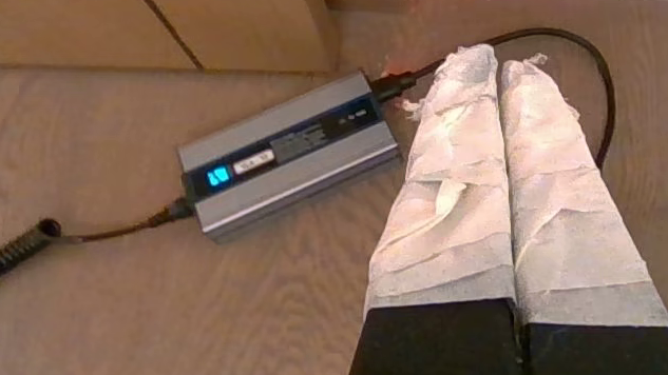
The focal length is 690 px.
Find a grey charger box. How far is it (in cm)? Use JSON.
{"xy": [319, 139], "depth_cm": 75.0}
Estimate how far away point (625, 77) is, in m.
0.81
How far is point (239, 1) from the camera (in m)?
0.69
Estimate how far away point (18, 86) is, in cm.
86.5
